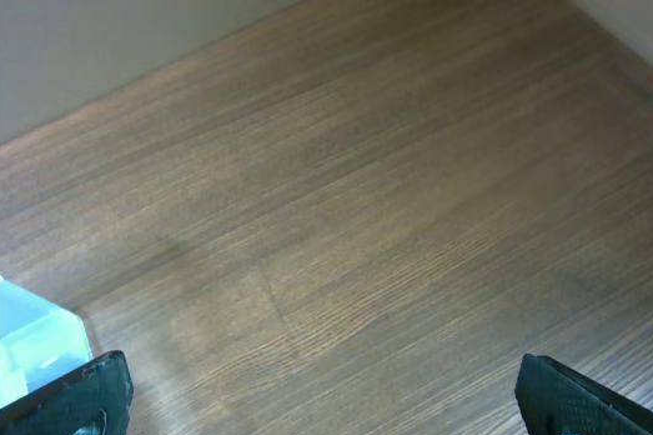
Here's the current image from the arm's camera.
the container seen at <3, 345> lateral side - left
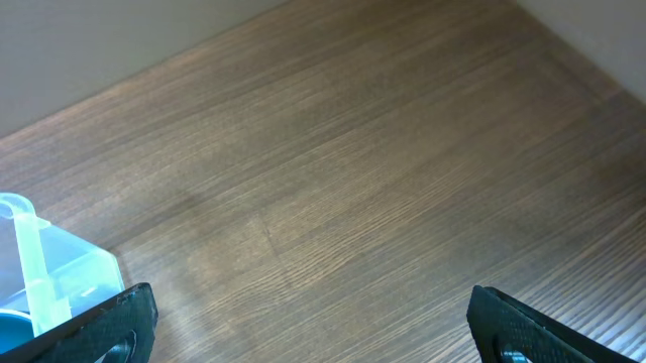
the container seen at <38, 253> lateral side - left
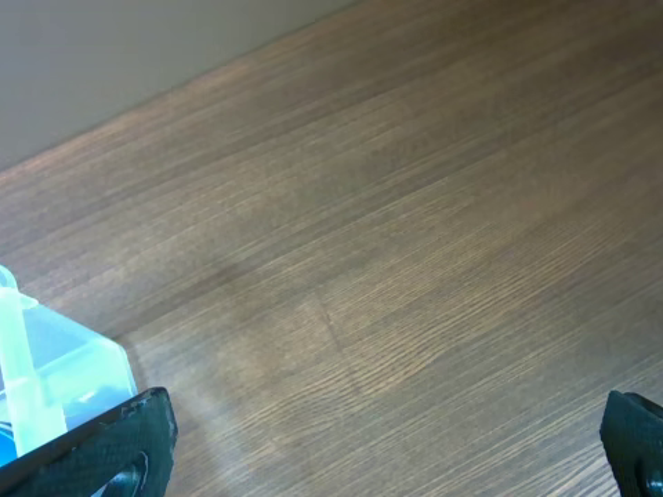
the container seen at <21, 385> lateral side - left
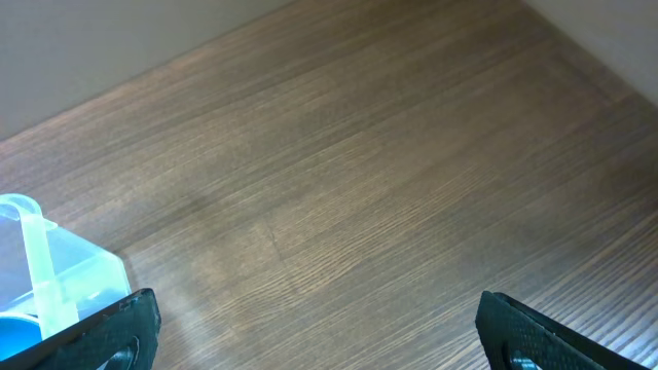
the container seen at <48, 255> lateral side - left
